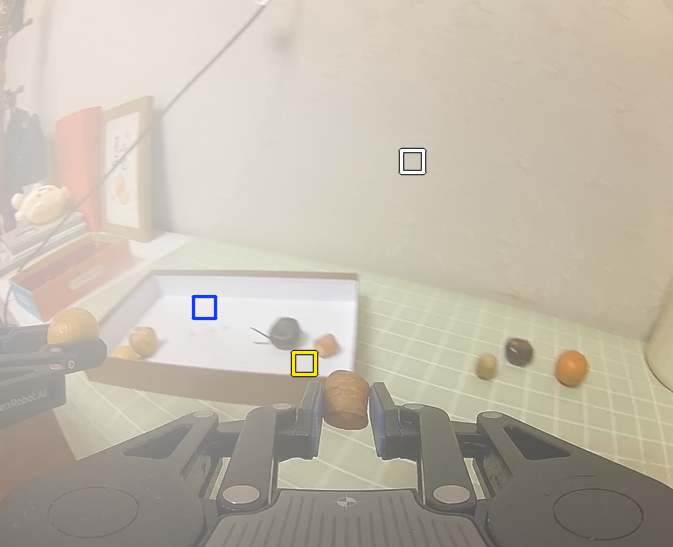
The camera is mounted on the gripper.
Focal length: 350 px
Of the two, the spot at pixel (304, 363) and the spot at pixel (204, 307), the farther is the spot at pixel (204, 307).
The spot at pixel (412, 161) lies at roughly 522 mm from the camera.
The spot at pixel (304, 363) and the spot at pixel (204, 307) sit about 200 mm from each other.
